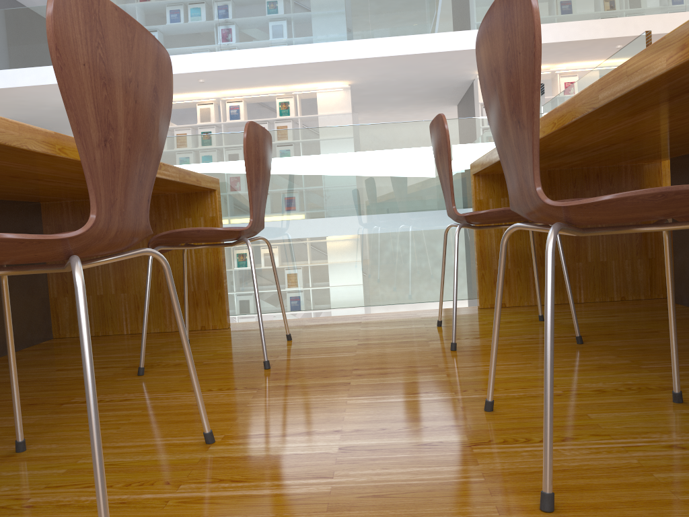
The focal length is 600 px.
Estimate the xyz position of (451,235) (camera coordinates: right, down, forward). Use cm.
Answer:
(45, -10, 253)

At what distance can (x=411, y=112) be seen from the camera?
10.7 metres

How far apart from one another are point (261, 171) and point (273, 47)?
5.78 m

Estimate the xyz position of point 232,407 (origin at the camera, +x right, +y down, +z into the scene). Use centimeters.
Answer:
(-25, 33, 131)

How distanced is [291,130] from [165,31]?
5.60 meters

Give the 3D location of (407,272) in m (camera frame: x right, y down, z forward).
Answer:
(0.27, 0.06, 2.53)

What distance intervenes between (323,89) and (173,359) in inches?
268

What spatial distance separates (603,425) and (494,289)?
4.75ft

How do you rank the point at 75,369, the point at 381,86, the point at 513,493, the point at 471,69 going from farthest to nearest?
the point at 381,86 > the point at 471,69 > the point at 75,369 > the point at 513,493

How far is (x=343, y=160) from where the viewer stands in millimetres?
2502

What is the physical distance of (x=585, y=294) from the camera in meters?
2.46

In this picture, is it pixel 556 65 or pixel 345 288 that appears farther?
pixel 556 65

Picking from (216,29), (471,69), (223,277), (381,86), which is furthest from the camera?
(381,86)

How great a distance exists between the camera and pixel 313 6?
7.12 meters

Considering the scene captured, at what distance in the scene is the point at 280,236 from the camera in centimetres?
251

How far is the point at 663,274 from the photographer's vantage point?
8.00 ft

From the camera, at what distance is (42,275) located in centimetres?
239

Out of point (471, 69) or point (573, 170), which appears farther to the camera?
point (471, 69)

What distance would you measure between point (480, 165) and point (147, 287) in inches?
50.5

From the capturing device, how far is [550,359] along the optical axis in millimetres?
781

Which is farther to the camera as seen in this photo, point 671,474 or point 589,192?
point 589,192

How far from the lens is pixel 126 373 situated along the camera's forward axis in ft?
5.60

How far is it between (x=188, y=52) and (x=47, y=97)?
219cm
